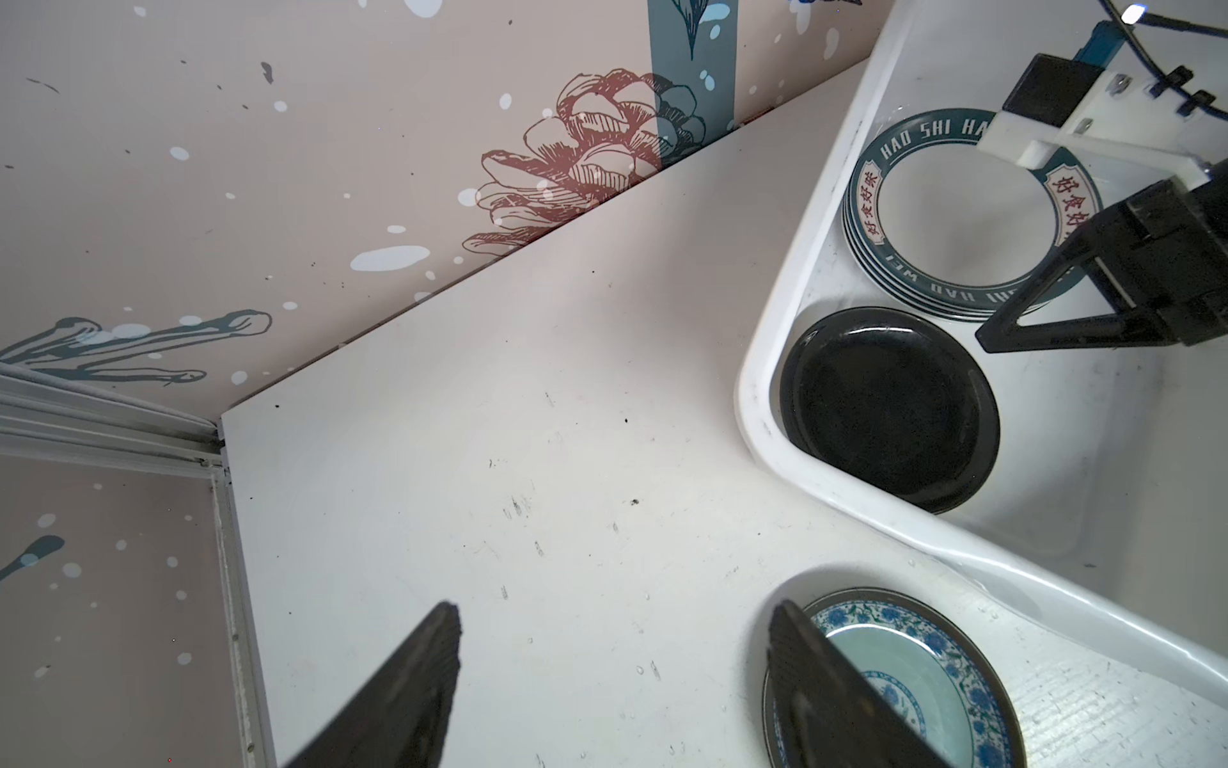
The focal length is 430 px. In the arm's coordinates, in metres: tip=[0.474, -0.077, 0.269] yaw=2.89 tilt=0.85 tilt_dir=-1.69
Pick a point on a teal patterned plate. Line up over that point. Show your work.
Teal patterned plate: at (923, 665)
Spot straight below the gripper: (654, 576)
Offset right in the image ≈ 0.176 m
Offset up in the image ≈ -0.052 m
Image right, in the arm's axes = (cos(yaw), sin(yaw)) = (cos(2.89), sin(2.89)) = (-0.969, 0.249)
Image up, in the arm's axes = (-sin(yaw), cos(yaw)) = (-0.249, -0.969)
Move = offset right × image right + offset up × image up = 0.176 × (-0.969, 0.249) + (-0.052) × (-0.249, -0.969) = (-0.158, 0.094) m
New position = tip + move = (0.474, -0.077) + (-0.158, 0.094) = (0.316, 0.017) m
Distance to move = √((-0.158)² + 0.094²) = 0.184 m
Lined up before moving (within 0.02 m)? 0.184 ≥ 0.02, so no
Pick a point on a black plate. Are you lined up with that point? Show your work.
Black plate: at (889, 406)
Spot straight below the gripper: (654, 576)
Offset right in the image ≈ 0.183 m
Offset up in the image ≈ 0.111 m
Image right, in the arm's axes = (cos(yaw), sin(yaw)) = (cos(2.89), sin(2.89)) = (-0.969, 0.249)
Image up, in the arm's axes = (-sin(yaw), cos(yaw)) = (-0.249, -0.969)
Move = offset right × image right + offset up × image up = 0.183 × (-0.969, 0.249) + 0.111 × (-0.249, -0.969) = (-0.205, -0.062) m
New position = tip + move = (0.474, -0.077) + (-0.205, -0.062) = (0.269, -0.139) m
Distance to move = √((-0.205)² + (-0.062)²) = 0.214 m
Lined up (within 0.02 m)? 0.214 ≥ 0.02, so no
